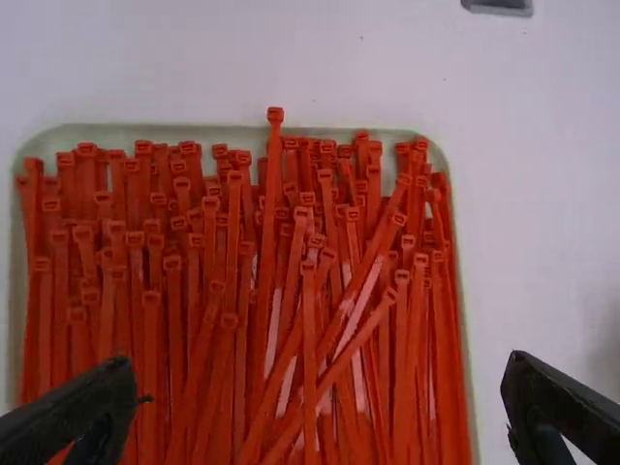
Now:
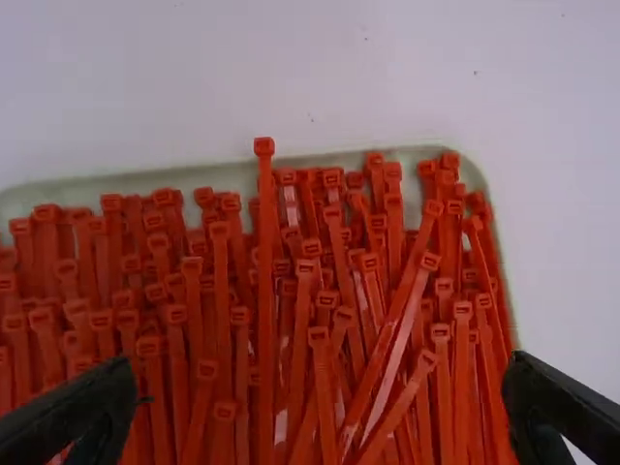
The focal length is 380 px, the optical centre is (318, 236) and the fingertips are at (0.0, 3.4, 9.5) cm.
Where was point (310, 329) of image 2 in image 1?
[302, 262]
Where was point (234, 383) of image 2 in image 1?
[238, 300]
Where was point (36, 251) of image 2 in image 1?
[77, 181]
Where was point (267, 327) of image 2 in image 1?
[267, 259]
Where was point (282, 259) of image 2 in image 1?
[282, 207]
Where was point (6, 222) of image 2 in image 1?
[53, 154]
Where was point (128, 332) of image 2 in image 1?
[155, 252]
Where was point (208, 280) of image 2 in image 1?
[222, 217]
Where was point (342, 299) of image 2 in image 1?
[328, 242]
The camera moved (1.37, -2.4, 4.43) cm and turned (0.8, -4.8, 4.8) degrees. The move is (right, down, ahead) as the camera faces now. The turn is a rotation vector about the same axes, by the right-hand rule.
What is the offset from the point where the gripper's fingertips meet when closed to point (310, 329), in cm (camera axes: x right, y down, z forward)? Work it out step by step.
Same point in image 1: (302, 262)
Lens distortion: small
Corrected for the turn = (302, 262) rotated by (-0.8, 4.8, -4.8) degrees = (336, 267)
Shift in y = 267 - 329 = -62 px
Pixels from centre = 267 - 236 = 31 px
Depth = (focal length * move down - pixels from centre * move ahead) / shift = (380 * (-2.4) - 31 * 4.43) / (-62) = (-912 - 137.33) / (-62) = -1049.33 / (-62) = 16.9 cm
Right of the camera = (x - centre x) * depth / focal length = (310 - 318) * 16.9 / 380 = -0.4 cm
Down from the camera = (y - centre y) * depth / focal length = (329 - 236) * 16.9 / 380 = 4.1 cm
From the fingertips = (right, down, depth) - fingertips = (-0.4, 4.1, 16.9) - (0.0, 3.4, 9.5) = (-0.4, 0.7, 7.4) cm
If I closed now, would that point be between the fingertips? no
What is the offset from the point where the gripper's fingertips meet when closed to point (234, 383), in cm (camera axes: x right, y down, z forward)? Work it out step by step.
Same point in image 1: (238, 300)
Lens distortion: small
Corrected for the turn = (238, 300) rotated by (-0.8, 4.8, -4.8) degrees = (276, 310)
Shift in y = 310 - 383 = -73 px
Pixels from centre = 310 - 236 = 74 px
Depth = (focal length * move down - pixels from centre * move ahead) / shift = (380 * (-2.4) - 74 * 4.43) / (-73) = (-912 - 327.82) / (-73) = -1239.82 / (-73) = 17.0 cm
Right of the camera = (x - centre x) * depth / focal length = (234 - 318) * 17.0 / 380 = -3.8 cm
Down from the camera = (y - centre y) * depth / focal length = (383 - 236) * 17.0 / 380 = 6.6 cm
From the fingertips = (right, down, depth) - fingertips = (-3.8, 6.6, 17.0) - (0.0, 3.4, 9.5) = (-3.8, 3.2, 7.5) cm
If I closed now, would that point be between the fingertips? no
